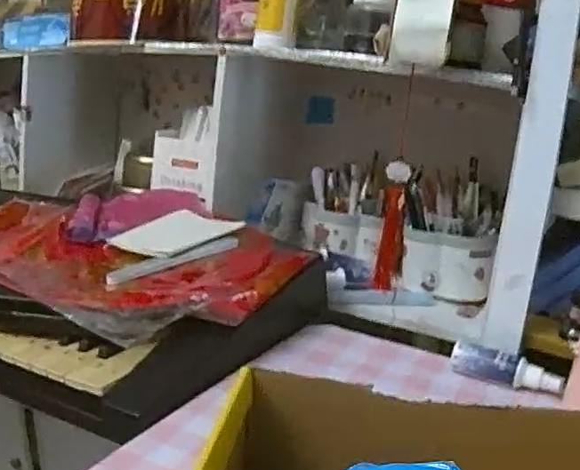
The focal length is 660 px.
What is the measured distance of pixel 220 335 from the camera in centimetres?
63.9

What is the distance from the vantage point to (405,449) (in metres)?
0.38

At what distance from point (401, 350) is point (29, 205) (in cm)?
58.0

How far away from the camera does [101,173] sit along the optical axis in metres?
1.19

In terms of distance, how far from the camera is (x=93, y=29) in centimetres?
92.7

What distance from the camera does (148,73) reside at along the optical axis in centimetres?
124.4

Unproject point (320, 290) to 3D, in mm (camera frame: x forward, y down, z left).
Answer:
(816, 68, -38)

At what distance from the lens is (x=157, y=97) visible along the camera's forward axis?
124.0 centimetres

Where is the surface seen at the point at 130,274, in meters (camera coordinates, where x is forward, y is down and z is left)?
(0.693, 0.037, 0.170)

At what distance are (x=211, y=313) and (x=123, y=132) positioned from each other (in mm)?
735

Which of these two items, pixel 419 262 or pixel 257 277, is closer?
pixel 257 277

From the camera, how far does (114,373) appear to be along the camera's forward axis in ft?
1.92

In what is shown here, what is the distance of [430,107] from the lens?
100.7 cm

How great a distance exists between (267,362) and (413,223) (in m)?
0.34

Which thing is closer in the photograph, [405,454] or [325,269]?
[405,454]

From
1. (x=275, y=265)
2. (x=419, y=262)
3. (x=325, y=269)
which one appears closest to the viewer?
(x=275, y=265)

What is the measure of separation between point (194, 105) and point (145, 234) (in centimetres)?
45.8

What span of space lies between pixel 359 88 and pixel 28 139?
56.5cm

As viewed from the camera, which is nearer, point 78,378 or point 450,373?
point 78,378

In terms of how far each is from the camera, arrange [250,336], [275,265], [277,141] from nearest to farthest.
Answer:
[250,336] → [275,265] → [277,141]

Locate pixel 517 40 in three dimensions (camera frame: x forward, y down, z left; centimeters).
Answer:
(68.1, -22.3, -23.9)

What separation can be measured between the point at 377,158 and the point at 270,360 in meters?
0.47

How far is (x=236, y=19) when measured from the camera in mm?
891
